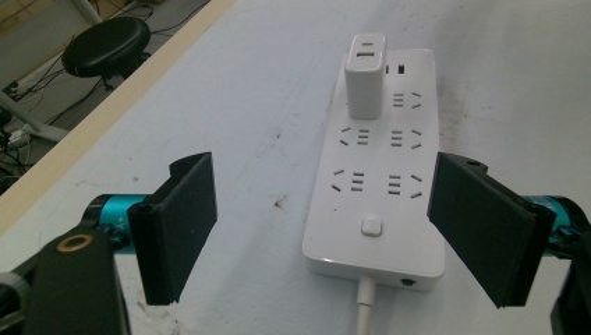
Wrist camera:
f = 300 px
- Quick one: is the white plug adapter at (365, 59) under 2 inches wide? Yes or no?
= yes
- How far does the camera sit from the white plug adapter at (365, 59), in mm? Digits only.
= 218
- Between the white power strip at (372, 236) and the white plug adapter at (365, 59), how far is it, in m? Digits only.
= 0.125
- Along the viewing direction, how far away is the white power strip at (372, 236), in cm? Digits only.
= 19.1
